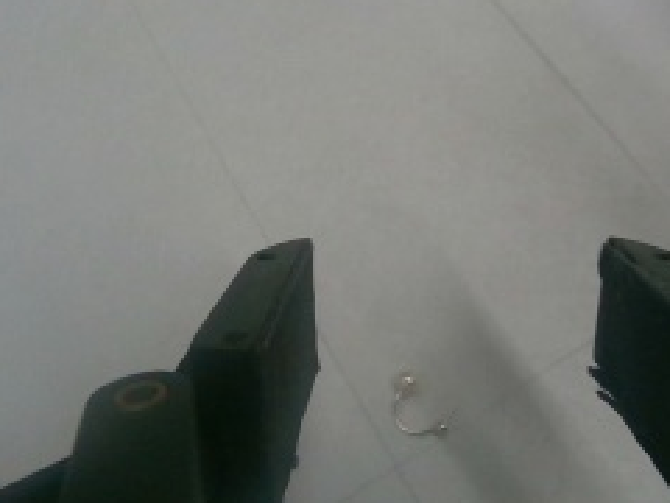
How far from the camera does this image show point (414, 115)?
16.5 cm

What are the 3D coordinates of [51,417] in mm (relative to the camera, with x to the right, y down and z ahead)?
(-64, 38, 147)

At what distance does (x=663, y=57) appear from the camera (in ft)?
0.533

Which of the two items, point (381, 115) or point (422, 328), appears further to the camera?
point (381, 115)

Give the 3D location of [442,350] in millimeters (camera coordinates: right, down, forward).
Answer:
(26, 23, 142)

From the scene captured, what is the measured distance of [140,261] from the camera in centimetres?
15.8

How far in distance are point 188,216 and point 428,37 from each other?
8.4 centimetres

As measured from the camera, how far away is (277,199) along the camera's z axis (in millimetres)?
161

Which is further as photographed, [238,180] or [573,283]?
[238,180]

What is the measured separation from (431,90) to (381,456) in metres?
0.097

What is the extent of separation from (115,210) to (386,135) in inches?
2.89

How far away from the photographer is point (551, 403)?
134 mm

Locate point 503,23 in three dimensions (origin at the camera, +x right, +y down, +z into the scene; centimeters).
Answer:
(4.9, -6.6, 17.2)

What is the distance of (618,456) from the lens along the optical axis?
12.8cm

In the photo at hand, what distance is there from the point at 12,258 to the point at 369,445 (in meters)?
0.102

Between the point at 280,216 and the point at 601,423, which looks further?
the point at 280,216

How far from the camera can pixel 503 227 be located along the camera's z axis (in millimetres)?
150

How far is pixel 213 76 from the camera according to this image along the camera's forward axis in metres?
0.177

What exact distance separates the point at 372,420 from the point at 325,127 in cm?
7.9

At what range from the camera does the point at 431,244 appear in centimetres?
15.1

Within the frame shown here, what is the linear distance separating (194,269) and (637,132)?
0.122 metres
